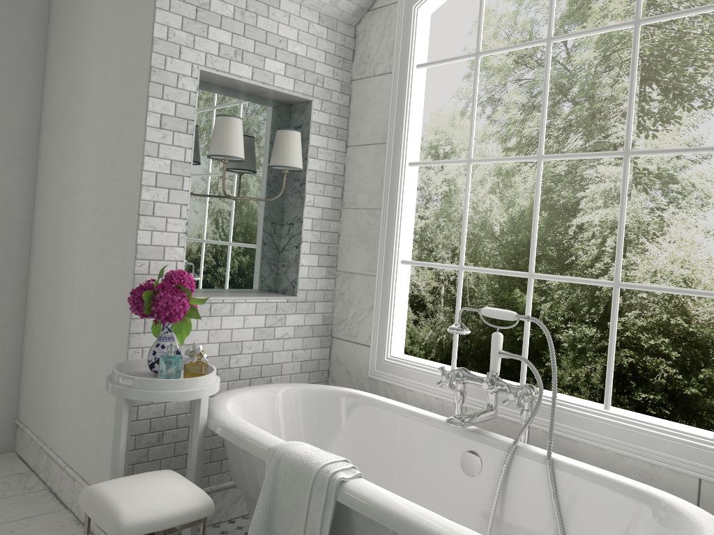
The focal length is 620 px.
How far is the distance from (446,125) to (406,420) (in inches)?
292

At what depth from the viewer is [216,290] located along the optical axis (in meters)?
3.28

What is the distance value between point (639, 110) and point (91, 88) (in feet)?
21.1

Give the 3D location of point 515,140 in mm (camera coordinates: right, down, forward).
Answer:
(2230, -1423, 8684)

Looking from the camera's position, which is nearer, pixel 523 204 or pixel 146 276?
pixel 146 276

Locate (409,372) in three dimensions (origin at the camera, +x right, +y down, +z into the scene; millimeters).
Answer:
(268, 667, 3149)

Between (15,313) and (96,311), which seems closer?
(96,311)

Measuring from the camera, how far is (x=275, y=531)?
2.01 m

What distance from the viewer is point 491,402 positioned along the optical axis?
2589mm

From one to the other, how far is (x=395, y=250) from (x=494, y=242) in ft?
19.2

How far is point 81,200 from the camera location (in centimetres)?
331

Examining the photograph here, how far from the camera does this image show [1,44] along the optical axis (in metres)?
3.74

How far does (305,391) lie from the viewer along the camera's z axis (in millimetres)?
3045

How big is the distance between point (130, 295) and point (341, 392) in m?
1.10

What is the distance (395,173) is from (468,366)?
6.31 m

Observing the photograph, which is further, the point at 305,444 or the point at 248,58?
the point at 248,58

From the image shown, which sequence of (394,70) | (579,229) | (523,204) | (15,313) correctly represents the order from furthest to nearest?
(523,204), (579,229), (15,313), (394,70)

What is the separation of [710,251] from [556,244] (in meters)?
1.85

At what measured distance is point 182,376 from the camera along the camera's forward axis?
2.61 metres

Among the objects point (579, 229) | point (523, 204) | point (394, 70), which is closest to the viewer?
point (394, 70)

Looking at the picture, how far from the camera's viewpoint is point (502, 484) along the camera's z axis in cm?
236

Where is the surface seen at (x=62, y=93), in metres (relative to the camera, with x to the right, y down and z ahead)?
(-1.73, -0.87, 3.63)

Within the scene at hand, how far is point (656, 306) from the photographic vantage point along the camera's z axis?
7.18 metres
